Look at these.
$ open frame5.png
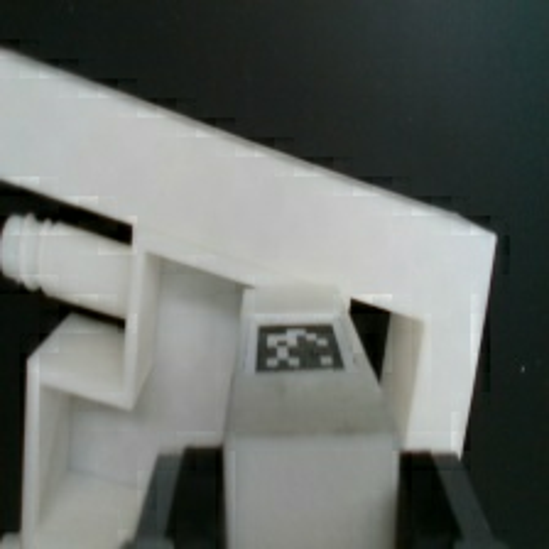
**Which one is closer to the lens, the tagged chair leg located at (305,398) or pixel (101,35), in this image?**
the tagged chair leg located at (305,398)

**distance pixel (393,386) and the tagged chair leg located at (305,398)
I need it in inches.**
3.2 inches

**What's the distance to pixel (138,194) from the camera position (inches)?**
4.6 inches

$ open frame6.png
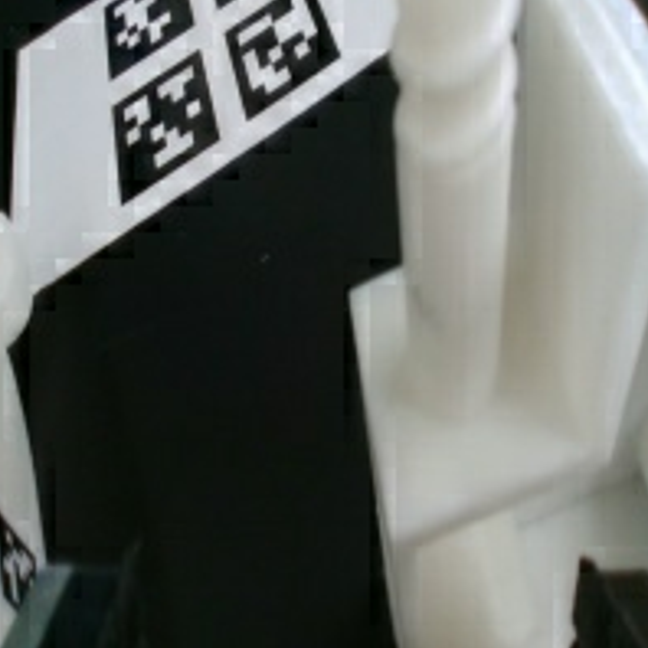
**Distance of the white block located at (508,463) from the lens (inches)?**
3.1 inches

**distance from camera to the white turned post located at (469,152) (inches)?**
2.4 inches

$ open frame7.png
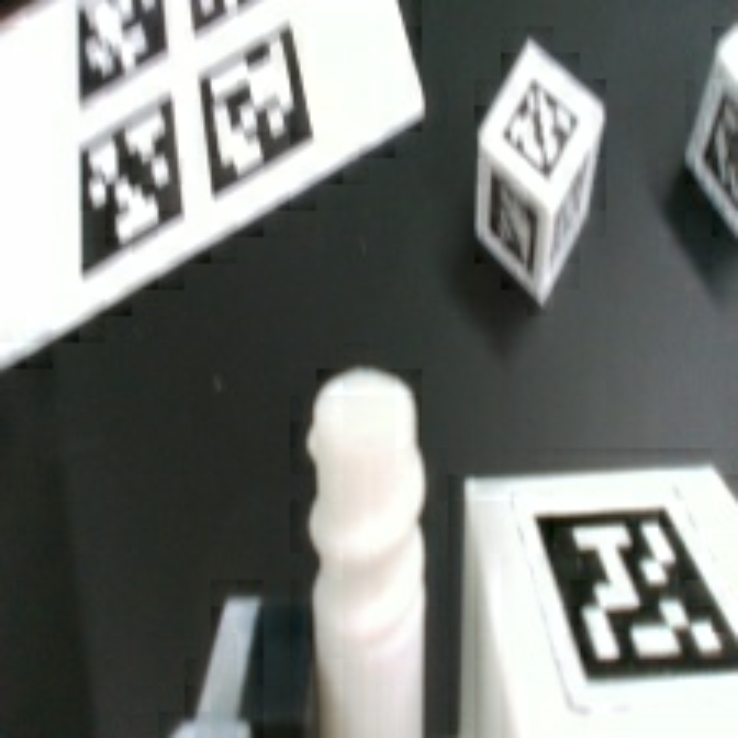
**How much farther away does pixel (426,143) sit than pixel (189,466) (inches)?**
1.2 inches

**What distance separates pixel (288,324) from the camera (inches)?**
8.2 inches

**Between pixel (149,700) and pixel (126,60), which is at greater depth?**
pixel (126,60)

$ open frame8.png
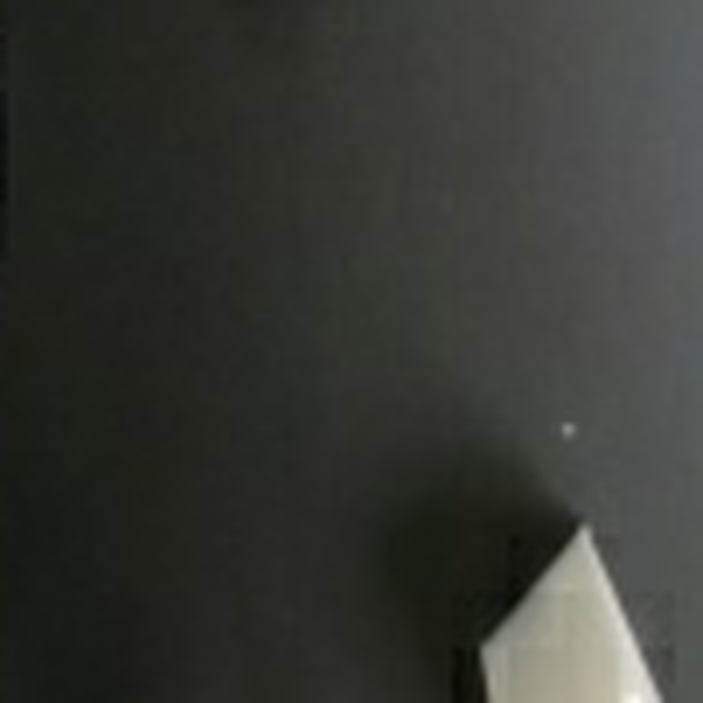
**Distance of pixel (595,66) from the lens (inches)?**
6.4 inches

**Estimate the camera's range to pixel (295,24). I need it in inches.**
6.3 inches

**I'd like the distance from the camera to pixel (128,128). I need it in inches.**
6.4 inches

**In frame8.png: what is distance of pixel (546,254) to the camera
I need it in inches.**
6.6 inches

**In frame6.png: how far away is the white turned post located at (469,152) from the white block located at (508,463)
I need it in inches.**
1.2 inches

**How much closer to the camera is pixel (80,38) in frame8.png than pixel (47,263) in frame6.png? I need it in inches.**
2.8 inches

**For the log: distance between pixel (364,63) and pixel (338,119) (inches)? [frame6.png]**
0.9 inches

